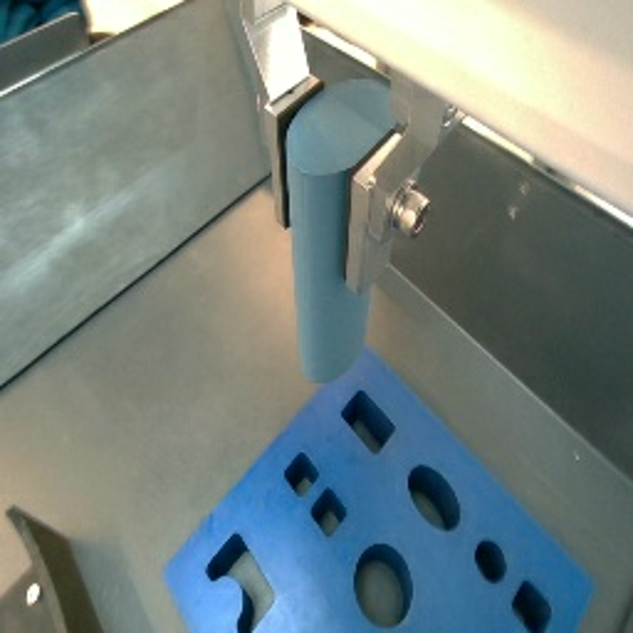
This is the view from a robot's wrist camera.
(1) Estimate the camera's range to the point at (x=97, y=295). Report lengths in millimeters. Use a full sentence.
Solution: The point at (x=97, y=295) sits 478 mm from the camera.
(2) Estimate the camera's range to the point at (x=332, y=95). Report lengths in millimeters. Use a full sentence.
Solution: The point at (x=332, y=95) sits 130 mm from the camera.
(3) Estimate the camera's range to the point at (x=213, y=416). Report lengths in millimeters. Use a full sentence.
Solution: The point at (x=213, y=416) sits 410 mm from the camera.
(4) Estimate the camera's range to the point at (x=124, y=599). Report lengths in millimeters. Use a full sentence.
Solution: The point at (x=124, y=599) sits 334 mm from the camera.
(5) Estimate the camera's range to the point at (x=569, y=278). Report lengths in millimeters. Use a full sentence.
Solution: The point at (x=569, y=278) sits 344 mm from the camera.
